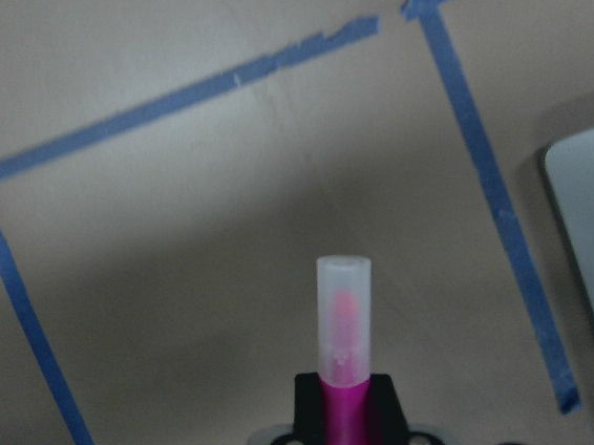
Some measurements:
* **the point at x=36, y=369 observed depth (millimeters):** 240
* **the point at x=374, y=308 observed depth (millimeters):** 215
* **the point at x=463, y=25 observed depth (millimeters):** 195
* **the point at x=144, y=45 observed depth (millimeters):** 213
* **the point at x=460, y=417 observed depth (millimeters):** 216
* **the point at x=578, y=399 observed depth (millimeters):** 208
